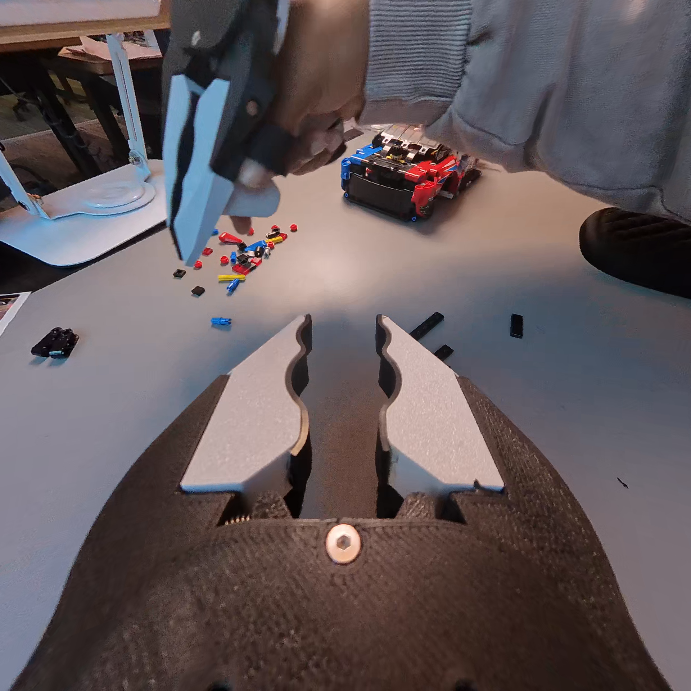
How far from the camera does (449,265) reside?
28.4 centimetres

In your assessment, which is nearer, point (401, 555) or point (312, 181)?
point (401, 555)

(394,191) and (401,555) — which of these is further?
(394,191)

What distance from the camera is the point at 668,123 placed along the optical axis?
0.578ft

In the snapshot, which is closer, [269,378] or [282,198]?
[269,378]

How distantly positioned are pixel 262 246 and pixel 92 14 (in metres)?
0.219

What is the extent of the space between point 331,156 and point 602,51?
0.169 m

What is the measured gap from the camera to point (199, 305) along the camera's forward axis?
0.799ft

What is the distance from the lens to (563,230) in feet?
1.066

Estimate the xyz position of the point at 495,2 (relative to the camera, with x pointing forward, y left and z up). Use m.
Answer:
(0.157, -0.081, 0.186)

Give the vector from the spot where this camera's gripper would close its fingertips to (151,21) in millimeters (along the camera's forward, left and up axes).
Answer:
(127, 187, 298)

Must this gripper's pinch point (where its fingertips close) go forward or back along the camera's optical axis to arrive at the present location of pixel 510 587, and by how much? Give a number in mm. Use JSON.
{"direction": "back", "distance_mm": 107}

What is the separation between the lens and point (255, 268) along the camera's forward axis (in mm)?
276

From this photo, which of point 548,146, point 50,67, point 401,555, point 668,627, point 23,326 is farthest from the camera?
point 50,67

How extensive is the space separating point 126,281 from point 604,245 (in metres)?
0.448

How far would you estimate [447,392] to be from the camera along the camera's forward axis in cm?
8.8

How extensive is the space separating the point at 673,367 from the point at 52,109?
6.650 feet

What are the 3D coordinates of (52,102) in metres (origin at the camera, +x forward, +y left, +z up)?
(1.176, 1.188, 0.988)

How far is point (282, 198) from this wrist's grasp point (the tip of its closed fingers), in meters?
0.286

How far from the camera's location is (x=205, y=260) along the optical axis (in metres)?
0.282

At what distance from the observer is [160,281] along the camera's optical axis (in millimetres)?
261

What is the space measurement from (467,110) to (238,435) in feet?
0.785

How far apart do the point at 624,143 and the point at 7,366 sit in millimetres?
439

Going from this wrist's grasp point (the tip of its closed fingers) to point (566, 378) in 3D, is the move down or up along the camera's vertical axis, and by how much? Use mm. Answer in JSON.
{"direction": "down", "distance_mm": 38}

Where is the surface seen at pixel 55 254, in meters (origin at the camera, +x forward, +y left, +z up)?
(0.278, 0.278, 0.087)

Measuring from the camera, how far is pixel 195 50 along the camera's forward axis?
0.148 metres

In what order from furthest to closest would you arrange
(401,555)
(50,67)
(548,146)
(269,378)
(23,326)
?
(50,67) → (23,326) → (548,146) → (269,378) → (401,555)
